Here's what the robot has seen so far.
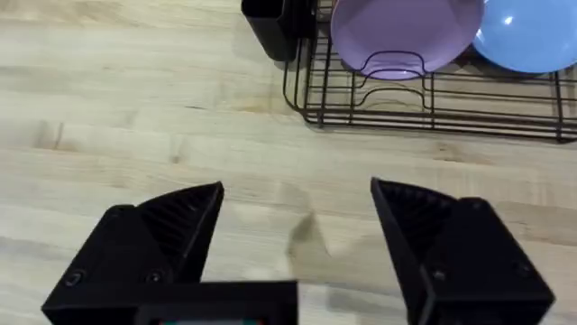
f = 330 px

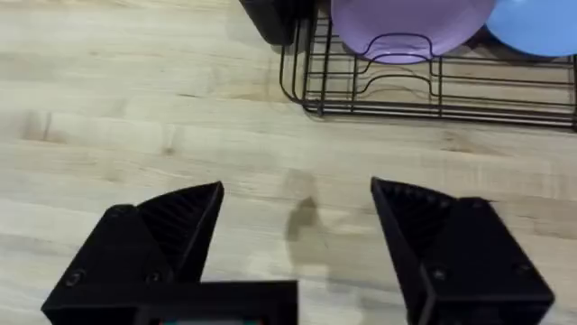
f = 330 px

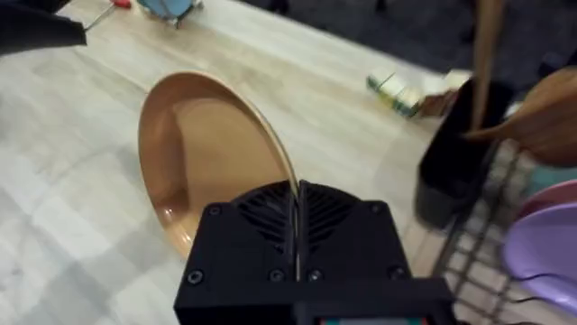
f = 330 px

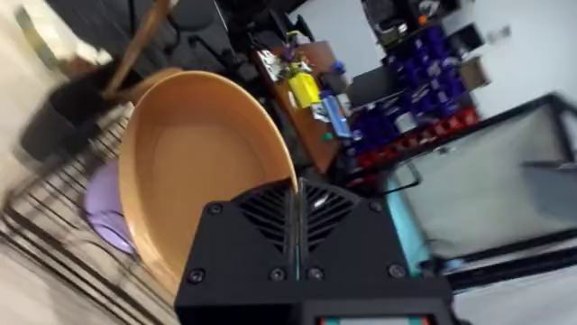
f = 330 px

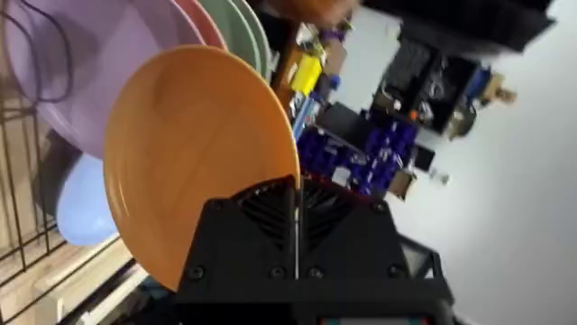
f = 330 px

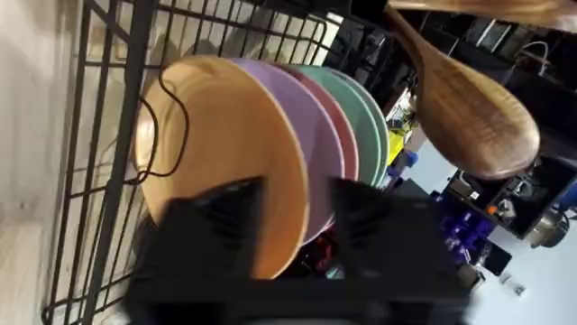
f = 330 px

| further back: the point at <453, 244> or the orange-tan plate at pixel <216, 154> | point at <453, 244> |
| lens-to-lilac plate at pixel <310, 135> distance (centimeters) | 26.4 |
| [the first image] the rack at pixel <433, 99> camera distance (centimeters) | 46.6 |
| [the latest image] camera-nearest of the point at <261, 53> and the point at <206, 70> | point at <206, 70> |
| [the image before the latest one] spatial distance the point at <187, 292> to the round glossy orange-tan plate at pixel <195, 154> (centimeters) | 13.2 |
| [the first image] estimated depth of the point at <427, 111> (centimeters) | 46.6 |
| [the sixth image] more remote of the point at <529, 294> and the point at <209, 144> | point at <529, 294> |
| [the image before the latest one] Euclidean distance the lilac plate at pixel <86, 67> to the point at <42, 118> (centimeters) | 9.5 |
